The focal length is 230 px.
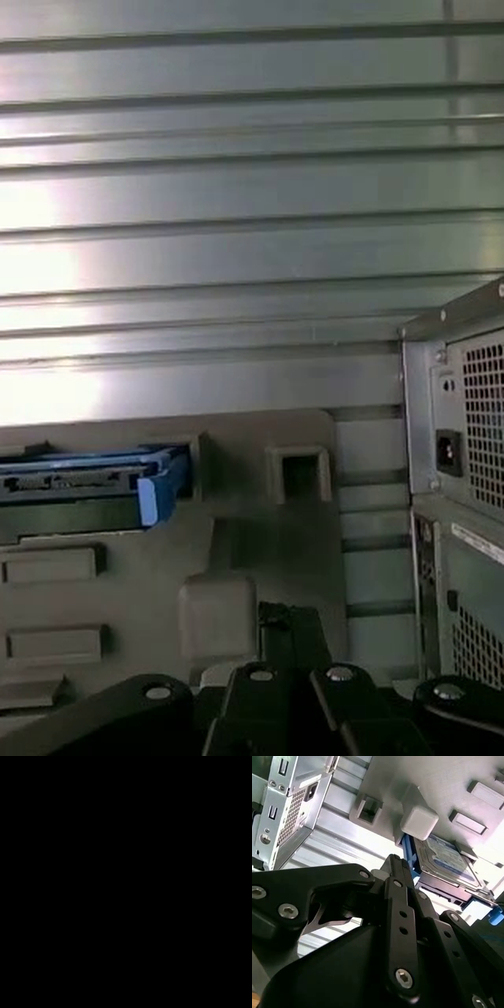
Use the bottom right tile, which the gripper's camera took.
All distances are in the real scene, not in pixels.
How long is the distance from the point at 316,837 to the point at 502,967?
0.34 meters

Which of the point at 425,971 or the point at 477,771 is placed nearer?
the point at 425,971

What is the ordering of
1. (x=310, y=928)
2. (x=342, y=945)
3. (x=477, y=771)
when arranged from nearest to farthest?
1. (x=342, y=945)
2. (x=310, y=928)
3. (x=477, y=771)

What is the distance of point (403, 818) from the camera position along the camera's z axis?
22.5cm

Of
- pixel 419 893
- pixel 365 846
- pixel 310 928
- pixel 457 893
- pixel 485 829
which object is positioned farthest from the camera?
pixel 365 846

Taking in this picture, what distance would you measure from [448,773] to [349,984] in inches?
12.87

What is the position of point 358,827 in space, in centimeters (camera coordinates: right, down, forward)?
(-3.2, -8.8, 36.7)

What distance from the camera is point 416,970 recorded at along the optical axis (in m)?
0.07

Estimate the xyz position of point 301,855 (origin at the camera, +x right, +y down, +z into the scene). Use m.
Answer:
(-0.136, -0.048, 0.398)

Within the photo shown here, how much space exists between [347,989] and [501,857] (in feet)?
1.31

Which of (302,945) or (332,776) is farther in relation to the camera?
(302,945)

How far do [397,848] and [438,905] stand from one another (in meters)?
0.15

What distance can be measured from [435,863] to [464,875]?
0.04 meters

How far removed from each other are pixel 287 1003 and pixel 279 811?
169mm

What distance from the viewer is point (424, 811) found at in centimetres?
20.7

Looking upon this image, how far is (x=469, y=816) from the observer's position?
1.118 ft

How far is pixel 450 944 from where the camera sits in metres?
0.09

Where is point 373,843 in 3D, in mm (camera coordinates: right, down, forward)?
(-7, -66, 381)

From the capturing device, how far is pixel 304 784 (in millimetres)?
204

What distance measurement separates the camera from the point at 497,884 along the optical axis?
413mm

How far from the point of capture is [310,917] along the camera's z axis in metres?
0.10

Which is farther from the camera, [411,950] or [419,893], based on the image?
[419,893]

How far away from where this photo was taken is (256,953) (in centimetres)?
6.9
